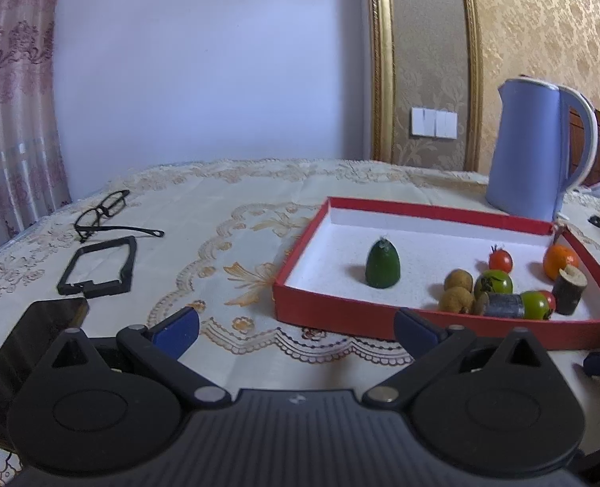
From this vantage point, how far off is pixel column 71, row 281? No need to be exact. 25 cm.
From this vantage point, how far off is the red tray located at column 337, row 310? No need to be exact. 19 cm.
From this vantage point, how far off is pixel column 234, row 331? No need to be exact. 20 cm.
